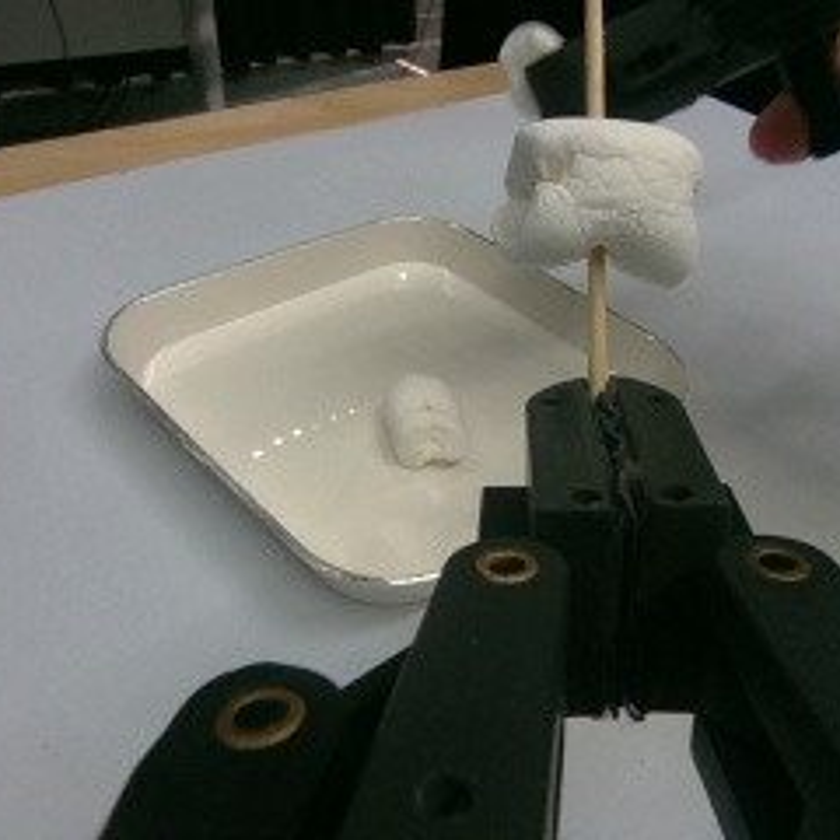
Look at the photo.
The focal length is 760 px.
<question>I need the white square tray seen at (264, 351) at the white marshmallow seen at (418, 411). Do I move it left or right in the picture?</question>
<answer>right</answer>
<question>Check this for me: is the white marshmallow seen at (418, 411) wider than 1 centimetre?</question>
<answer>Yes.</answer>
